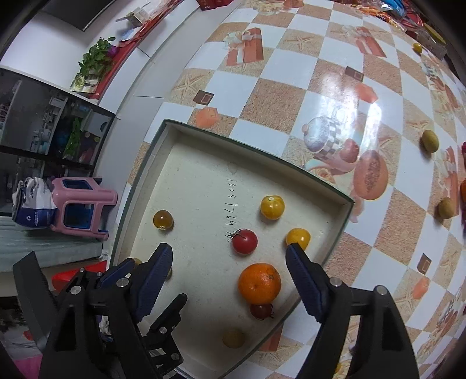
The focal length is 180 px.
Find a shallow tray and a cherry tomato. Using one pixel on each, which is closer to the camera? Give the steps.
Shallow tray: pixel (193, 173), depth ≈ 20.0 cm
Cherry tomato: pixel (245, 240), depth ≈ 15.5 cm
Compare the depths: 15.5 < 20.0
Closer: cherry tomato
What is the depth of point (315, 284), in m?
0.072
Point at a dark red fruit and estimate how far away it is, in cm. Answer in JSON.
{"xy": [261, 312], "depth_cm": 14.5}
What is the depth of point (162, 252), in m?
0.095
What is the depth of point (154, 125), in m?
0.230
